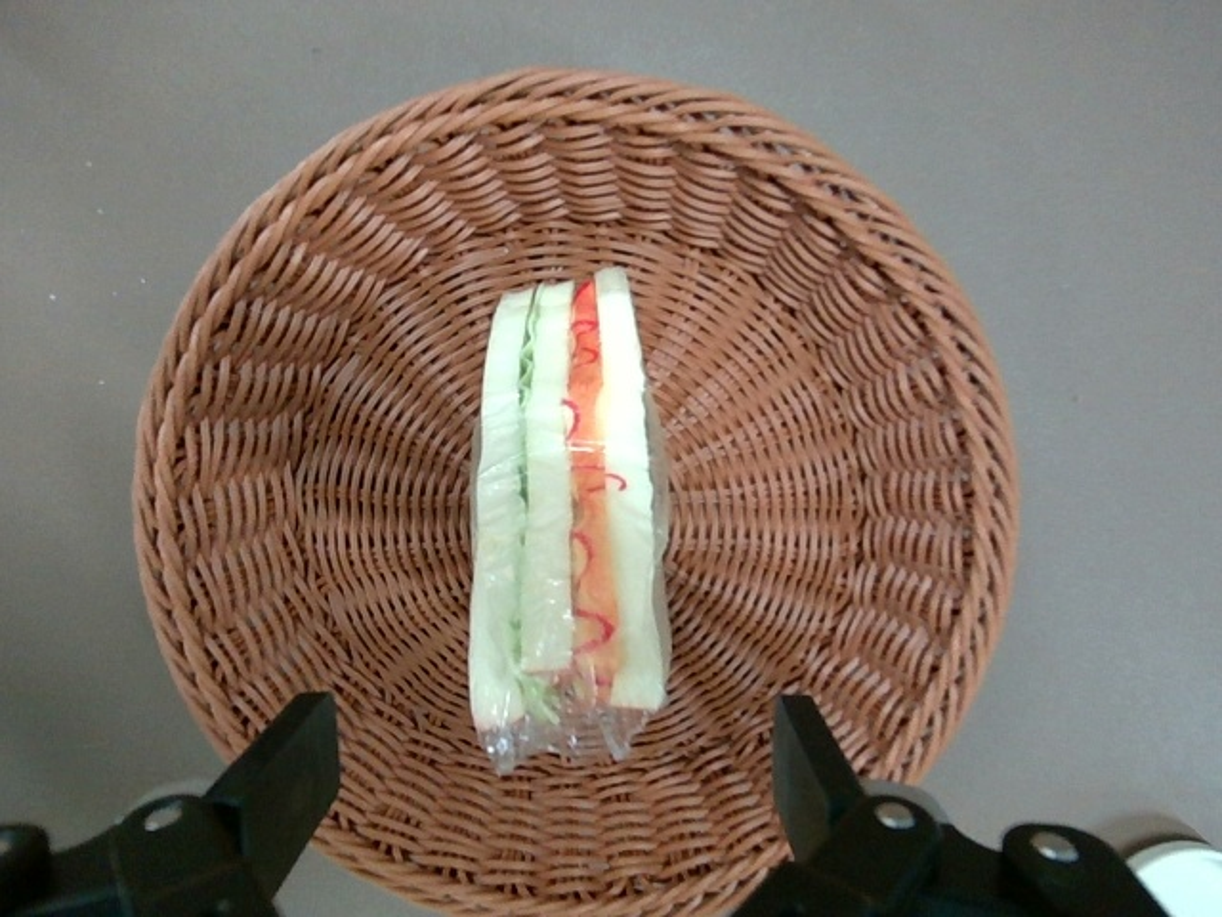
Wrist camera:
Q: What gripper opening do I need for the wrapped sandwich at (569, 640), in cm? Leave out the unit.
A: 5.1
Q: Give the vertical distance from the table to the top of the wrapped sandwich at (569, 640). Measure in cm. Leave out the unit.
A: 13.5
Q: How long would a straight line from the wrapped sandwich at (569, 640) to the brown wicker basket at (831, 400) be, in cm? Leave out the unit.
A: 15.6
